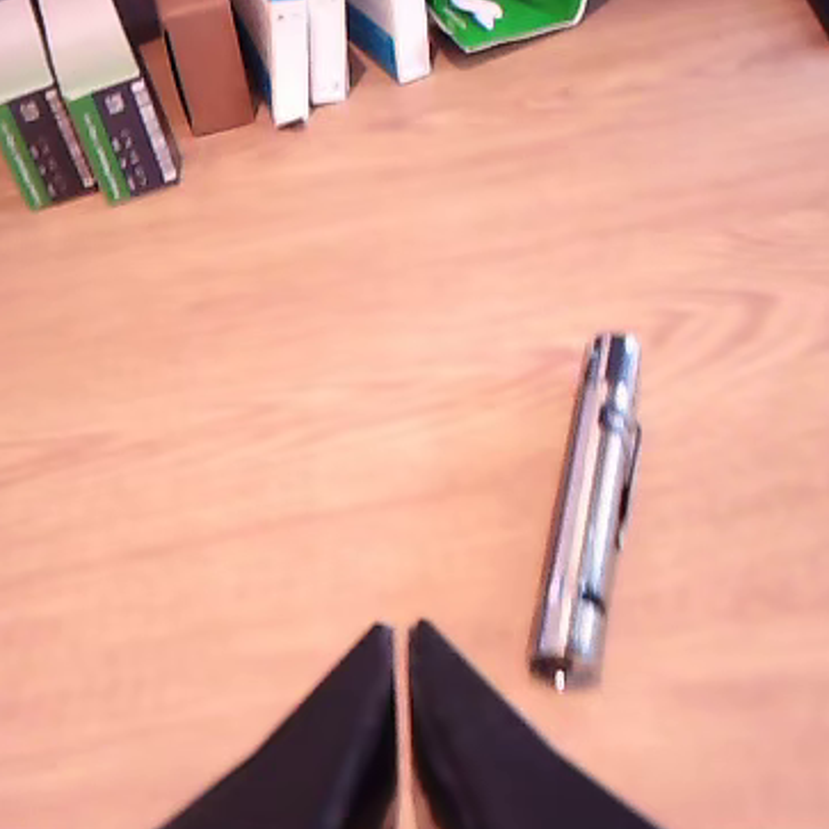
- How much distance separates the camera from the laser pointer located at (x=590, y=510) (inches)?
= 10.1
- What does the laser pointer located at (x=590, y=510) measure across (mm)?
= 18
